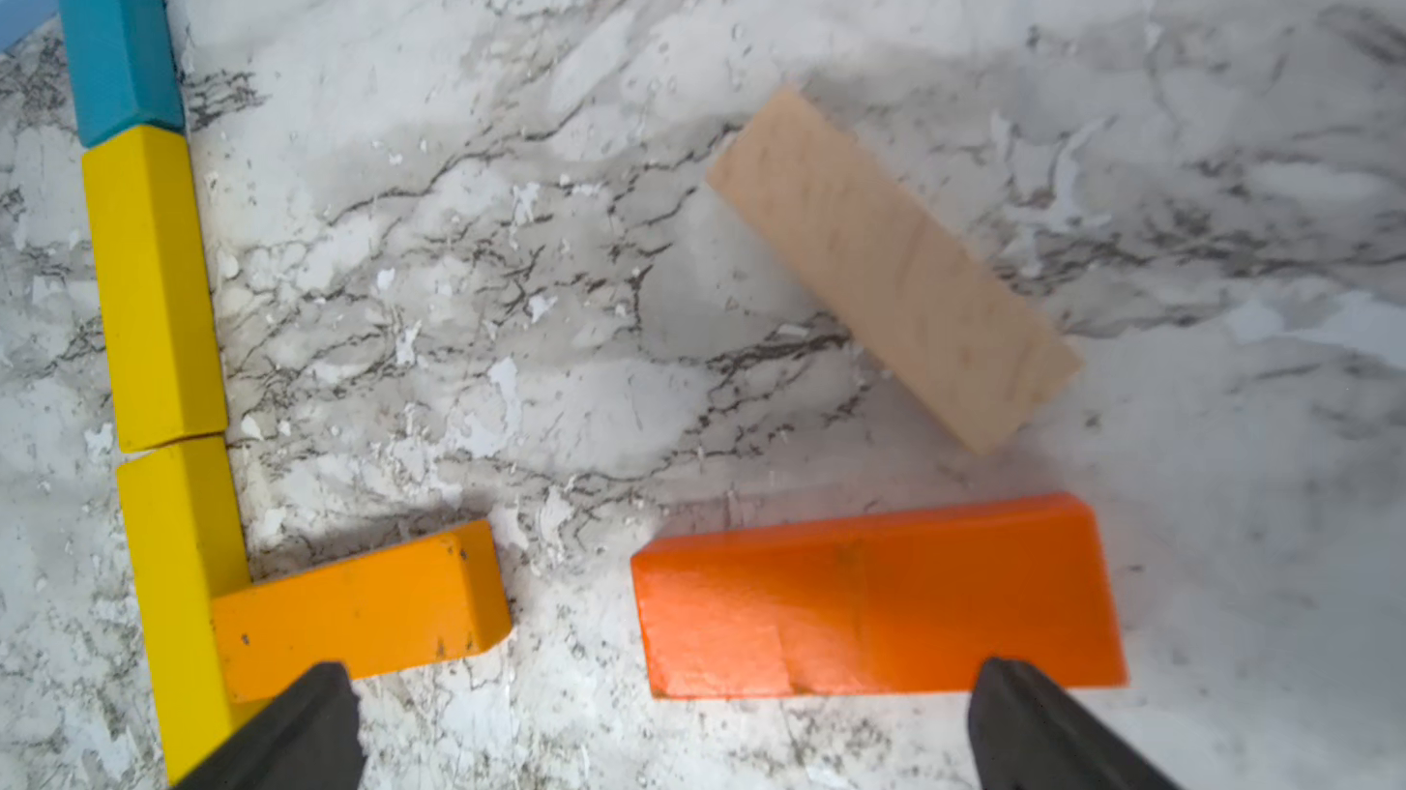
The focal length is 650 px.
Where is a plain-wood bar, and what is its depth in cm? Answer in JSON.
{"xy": [890, 271], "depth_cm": 12.6}
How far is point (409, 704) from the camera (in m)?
0.180
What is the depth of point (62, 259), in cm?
23.4
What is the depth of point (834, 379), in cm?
14.3
